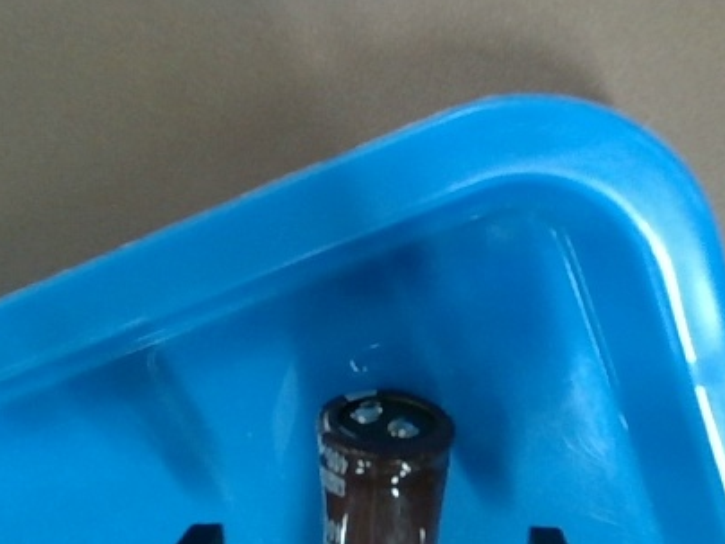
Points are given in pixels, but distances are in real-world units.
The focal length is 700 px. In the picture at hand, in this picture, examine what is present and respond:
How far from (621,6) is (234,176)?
0.087 meters

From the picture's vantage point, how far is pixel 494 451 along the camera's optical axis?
16.5cm

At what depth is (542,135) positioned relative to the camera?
4.45 inches

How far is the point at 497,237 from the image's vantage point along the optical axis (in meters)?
0.150

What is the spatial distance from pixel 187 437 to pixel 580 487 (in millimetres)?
97

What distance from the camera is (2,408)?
0.173 metres

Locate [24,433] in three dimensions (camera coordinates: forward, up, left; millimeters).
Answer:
(175, -40, 83)

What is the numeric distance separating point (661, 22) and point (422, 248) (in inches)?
2.61

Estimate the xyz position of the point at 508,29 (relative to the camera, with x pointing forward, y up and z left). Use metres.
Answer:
(0.141, 0.049, -0.030)

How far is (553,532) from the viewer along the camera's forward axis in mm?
145

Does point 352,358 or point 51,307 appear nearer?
point 51,307

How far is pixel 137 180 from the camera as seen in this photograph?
0.158 m

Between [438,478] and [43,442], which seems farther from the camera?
[43,442]

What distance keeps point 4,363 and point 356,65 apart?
89 millimetres

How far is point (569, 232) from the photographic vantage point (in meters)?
0.142

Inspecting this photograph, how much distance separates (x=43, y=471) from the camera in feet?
0.582

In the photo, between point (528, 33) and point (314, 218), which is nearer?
point (314, 218)

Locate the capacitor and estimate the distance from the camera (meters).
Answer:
(375, 534), 0.142 meters
